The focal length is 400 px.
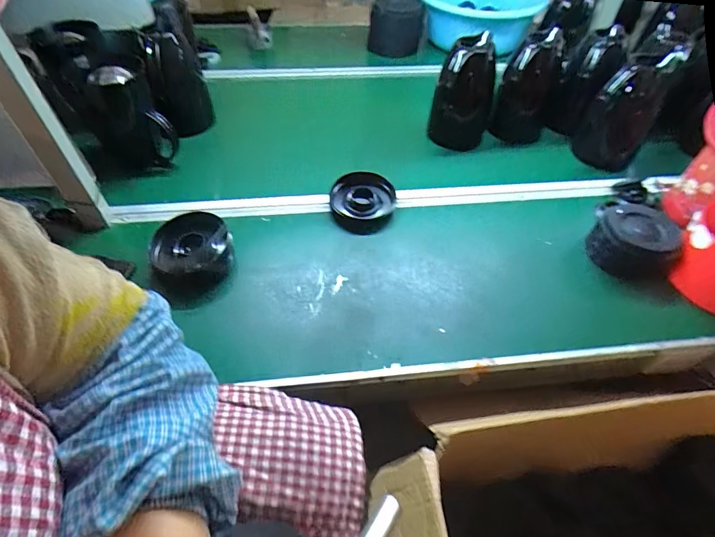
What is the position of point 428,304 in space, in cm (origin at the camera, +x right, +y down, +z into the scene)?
(11.1, 5.6, 62.3)

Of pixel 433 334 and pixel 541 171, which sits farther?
pixel 541 171

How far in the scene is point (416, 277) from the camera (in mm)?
645

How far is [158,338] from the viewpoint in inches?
11.88

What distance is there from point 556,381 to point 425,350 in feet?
0.923

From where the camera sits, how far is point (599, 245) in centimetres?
69.9

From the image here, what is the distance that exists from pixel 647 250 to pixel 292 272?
1.897 ft

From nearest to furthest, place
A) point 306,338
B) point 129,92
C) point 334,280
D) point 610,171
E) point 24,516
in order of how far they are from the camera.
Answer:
point 24,516
point 306,338
point 334,280
point 129,92
point 610,171

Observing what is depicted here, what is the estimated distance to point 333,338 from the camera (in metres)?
0.572

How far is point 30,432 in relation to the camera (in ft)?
0.707

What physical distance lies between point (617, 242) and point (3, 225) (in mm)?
792

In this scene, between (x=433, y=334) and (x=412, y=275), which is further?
(x=412, y=275)

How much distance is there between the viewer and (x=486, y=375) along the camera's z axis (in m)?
0.560

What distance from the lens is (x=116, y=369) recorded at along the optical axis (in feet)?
0.891

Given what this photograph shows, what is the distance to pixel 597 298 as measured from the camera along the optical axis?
2.136 ft

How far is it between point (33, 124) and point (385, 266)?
536 millimetres

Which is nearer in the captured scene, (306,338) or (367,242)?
(306,338)

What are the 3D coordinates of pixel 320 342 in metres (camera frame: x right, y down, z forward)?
(-0.053, 0.105, 0.568)

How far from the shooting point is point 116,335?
28.7cm

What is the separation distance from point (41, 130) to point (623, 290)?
915mm

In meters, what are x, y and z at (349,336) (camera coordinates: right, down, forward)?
(-0.011, 0.097, 0.573)

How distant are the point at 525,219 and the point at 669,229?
22.4 cm

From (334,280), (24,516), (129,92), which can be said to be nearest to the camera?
(24,516)
